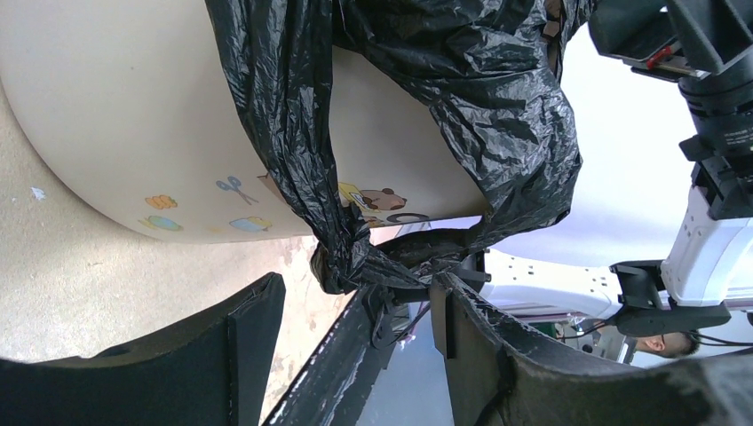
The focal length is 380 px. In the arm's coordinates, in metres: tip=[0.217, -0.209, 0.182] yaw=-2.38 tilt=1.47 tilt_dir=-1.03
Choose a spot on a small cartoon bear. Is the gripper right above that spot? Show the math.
Small cartoon bear: at (383, 200)
Spot straight below the gripper: (91, 323)
Error right in the picture ≈ 0.005 m
Error up in the picture ≈ 0.038 m
Picture right, in the arm's axes = (cos(yaw), sin(yaw)) = (cos(-2.38), sin(-2.38)) = (-0.724, -0.690)
Picture up, in the arm's axes = (-sin(yaw), cos(yaw)) = (0.690, -0.724)
Move = error right × picture right + error up × picture up = 0.005 × (-0.724, -0.690) + 0.038 × (0.690, -0.724) = (0.023, -0.031) m
Goal = tip + move = (0.217, -0.209) + (0.023, -0.031) = (0.240, -0.240) m
Distance to move = √(0.023² + (-0.031)²) = 0.039 m
Lined up (within 0.02 m)? 0.039 ≥ 0.02, so no
